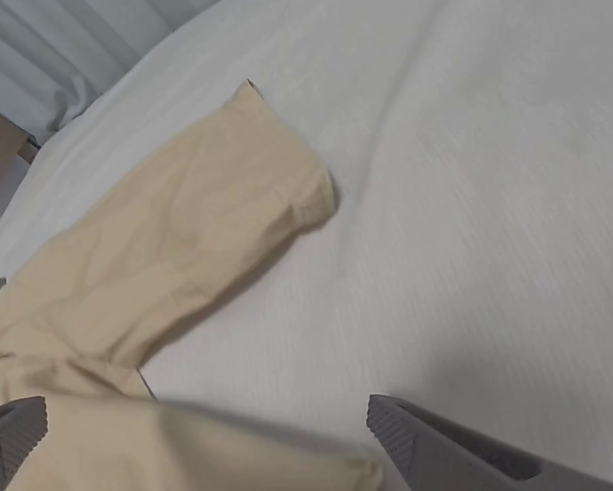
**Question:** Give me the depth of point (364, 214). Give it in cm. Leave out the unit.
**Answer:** 17.9

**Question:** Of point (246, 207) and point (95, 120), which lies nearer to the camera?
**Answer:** point (246, 207)

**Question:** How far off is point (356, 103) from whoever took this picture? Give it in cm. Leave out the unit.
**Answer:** 23.8

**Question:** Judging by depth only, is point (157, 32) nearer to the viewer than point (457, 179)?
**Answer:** no

